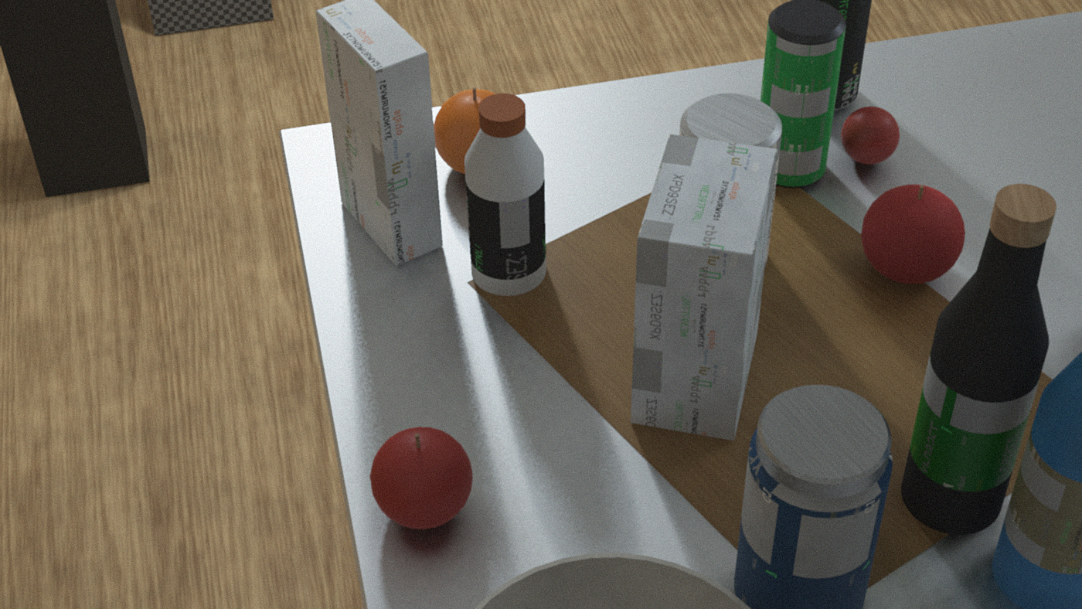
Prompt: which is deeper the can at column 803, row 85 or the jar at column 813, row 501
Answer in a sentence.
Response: Between the can at column 803, row 85 and the jar at column 813, row 501, the more distant from the lens is the can.

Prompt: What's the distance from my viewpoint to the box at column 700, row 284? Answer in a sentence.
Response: The distance from the camera to the box at column 700, row 284 is 35.9 in.

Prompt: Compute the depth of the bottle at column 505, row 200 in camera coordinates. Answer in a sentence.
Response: The bottle at column 505, row 200 appears at a camera distance of 40.8 in.

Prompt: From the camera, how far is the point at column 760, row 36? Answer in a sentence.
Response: The distance from the camera to the point at column 760, row 36 is 104.6 in.

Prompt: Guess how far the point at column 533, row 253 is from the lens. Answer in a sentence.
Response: From the lens, the point at column 533, row 253 is about 42.4 in away.

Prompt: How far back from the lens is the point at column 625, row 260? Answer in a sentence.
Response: Seen from the camera, the point at column 625, row 260 lies at a depth of 44.1 in.

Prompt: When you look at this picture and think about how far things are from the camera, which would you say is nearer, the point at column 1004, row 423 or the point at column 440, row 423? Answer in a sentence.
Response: Depth-wise, of the point at column 1004, row 423 and the point at column 440, row 423, the nearer is the point at column 1004, row 423.

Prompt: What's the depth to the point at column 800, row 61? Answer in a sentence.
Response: The distance from the camera to the point at column 800, row 61 is 42.9 in.

